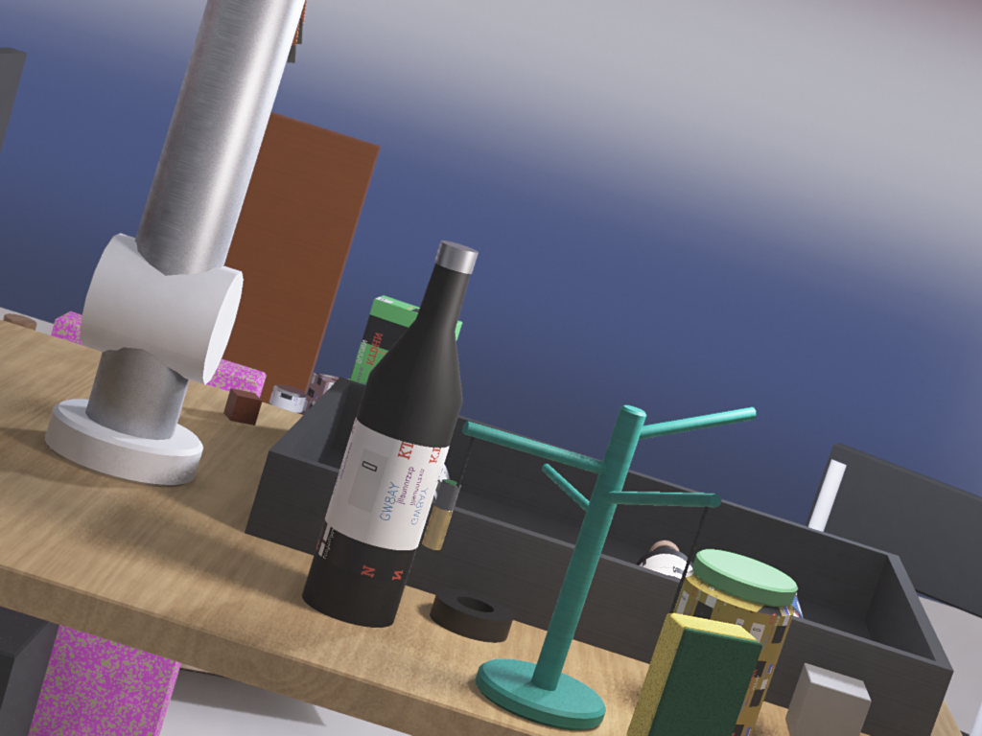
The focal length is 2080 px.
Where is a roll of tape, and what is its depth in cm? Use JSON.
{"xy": [471, 615], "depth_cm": 165.7}
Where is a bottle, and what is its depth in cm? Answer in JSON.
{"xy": [393, 459], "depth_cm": 158.1}
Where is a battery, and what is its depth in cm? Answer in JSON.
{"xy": [441, 515], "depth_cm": 148.9}
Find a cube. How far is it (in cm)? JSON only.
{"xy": [243, 406], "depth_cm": 213.3}
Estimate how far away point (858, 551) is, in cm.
210.8
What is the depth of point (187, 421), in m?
2.08
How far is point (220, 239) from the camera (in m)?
1.80
